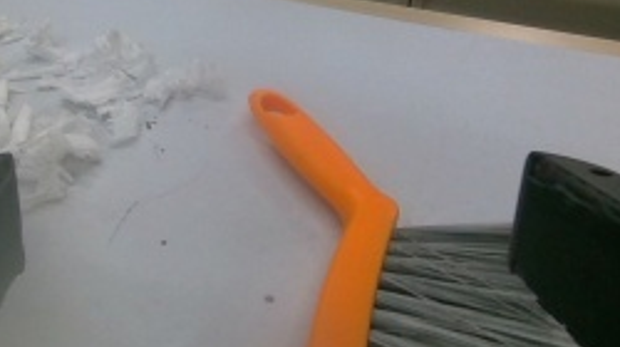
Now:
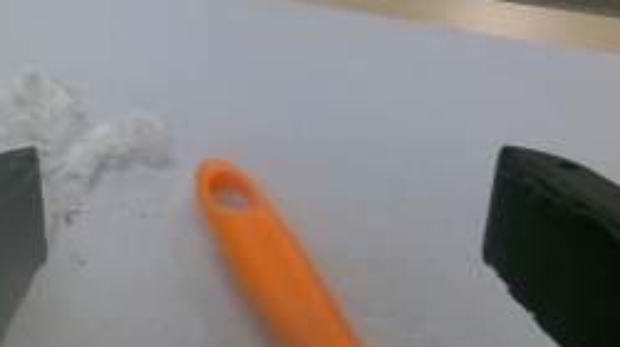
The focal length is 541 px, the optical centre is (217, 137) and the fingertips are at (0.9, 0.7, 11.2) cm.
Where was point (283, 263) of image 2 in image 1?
[320, 144]
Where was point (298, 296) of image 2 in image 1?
[332, 161]
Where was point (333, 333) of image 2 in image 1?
[358, 180]
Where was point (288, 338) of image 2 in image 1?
[324, 187]
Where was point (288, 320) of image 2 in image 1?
[324, 176]
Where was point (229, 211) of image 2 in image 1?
[277, 115]
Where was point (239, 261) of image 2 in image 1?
[285, 144]
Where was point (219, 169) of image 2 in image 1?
[267, 93]
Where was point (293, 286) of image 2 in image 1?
[328, 156]
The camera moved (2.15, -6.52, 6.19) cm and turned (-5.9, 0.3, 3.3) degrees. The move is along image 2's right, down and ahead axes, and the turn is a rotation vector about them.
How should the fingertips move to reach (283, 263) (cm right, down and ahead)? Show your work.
Same point in image 1: (320, 144)
Lens distortion: small
With the camera's turn undone = (320, 144) rotated by (5.9, -0.3, -3.3) degrees = (316, 82)
Parallax in y = 82 - 263 = -181 px
Pixels from centre = 82 - 137 = -55 px
Depth = (focal length * move down - pixels from centre * move ahead) / parallax = (541 * (-6.52) - (-55) * 6.19) / (-181) = (-3527.32 - (-340.45)) / (-181) = -3186.87 / (-181) = 17.6 cm
Right of the camera = (x - centre x) * depth / focal length = (283 - 217) * 17.6 / 541 = 2.1 cm
Down from the camera = (y - centre y) * depth / focal length = (263 - 137) * 17.6 / 541 = 4.1 cm
From the fingertips = (right, down, depth) - fingertips = (2.1, 4.1, 17.6) - (0.9, 0.7, 11.2) = (1.2, 3.4, 6.4) cm
Between the fingers? no
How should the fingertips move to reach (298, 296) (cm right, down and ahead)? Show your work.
Same point in image 1: (332, 161)
Lens distortion: small
With the camera's turn undone = (332, 161) rotated by (5.9, -0.3, -3.3) degrees = (329, 99)
Parallax in y = 99 - 296 = -197 px
Pixels from centre = 99 - 137 = -38 px
Depth = (focal length * move down - pixels from centre * move ahead) / parallax = (541 * (-6.52) - (-38) * 6.19) / (-197) = (-3527.32 - (-235.22)) / (-197) = -3292.1 / (-197) = 16.7 cm
Right of the camera = (x - centre x) * depth / focal length = (298 - 217) * 16.7 / 541 = 2.5 cm
Down from the camera = (y - centre y) * depth / focal length = (296 - 137) * 16.7 / 541 = 4.9 cm
From the fingertips = (right, down, depth) - fingertips = (2.5, 4.9, 16.7) - (0.9, 0.7, 11.2) = (1.6, 4.2, 5.5) cm
Between the fingers? no
